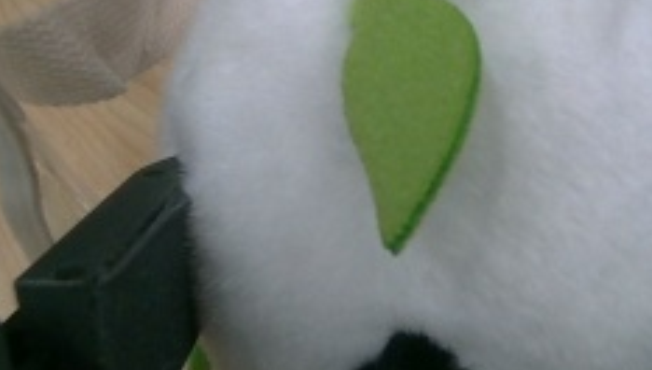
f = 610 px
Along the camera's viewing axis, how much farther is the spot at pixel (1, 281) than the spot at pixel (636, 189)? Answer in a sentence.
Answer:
My estimate is 21.4 cm.
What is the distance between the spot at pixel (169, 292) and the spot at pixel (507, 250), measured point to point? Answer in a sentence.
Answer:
I get 4.2 cm.
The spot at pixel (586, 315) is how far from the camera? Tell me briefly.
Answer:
Depth: 6.7 cm.
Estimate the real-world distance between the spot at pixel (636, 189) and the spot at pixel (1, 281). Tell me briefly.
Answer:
Around 27.8 cm, point to point.
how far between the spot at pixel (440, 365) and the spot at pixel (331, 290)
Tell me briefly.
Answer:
Around 1.5 cm, point to point.
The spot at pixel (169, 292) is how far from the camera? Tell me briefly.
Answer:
Estimated at 7.9 cm.
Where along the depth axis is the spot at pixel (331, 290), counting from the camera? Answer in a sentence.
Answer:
The depth is 7.4 cm.
